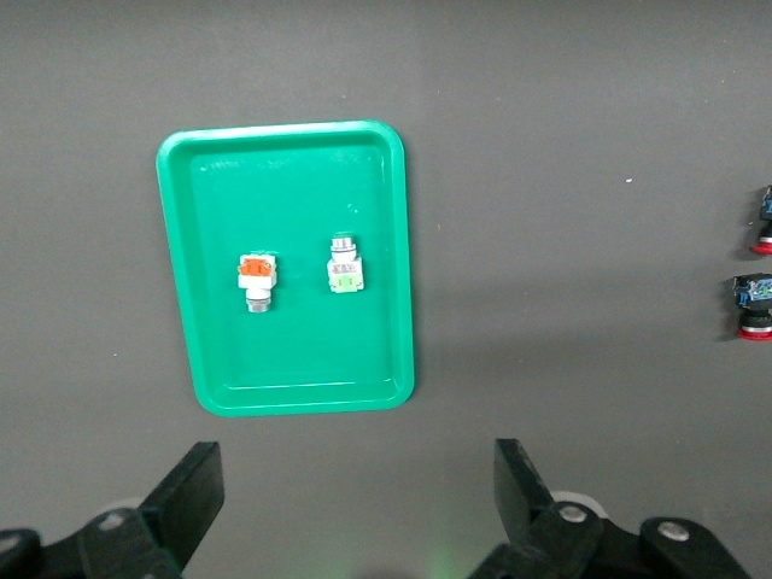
open gripper how much for the green-ended button located at column 346, row 268?
3.6 cm

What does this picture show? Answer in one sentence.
A green tray holding small white parts sits on a grey surface, with black gripper fingers at the bottom and dark parts with red ends at the right edge.

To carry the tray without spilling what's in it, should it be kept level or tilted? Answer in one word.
Level

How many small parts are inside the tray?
Two parts

